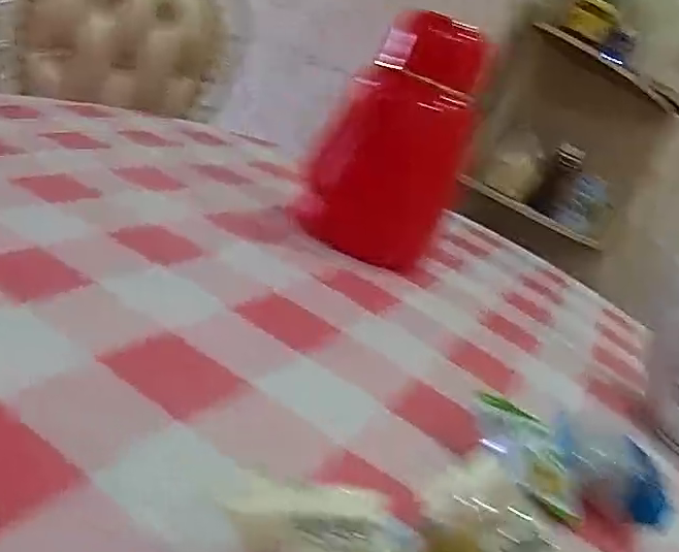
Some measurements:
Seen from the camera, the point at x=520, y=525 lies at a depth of 25.9 cm.
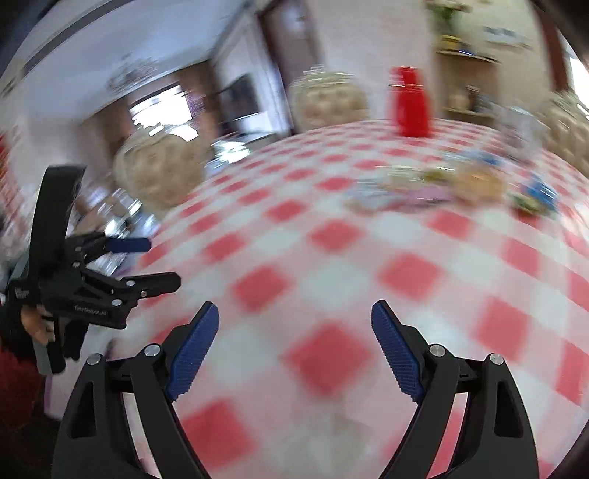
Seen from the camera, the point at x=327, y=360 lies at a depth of 15.7 cm.
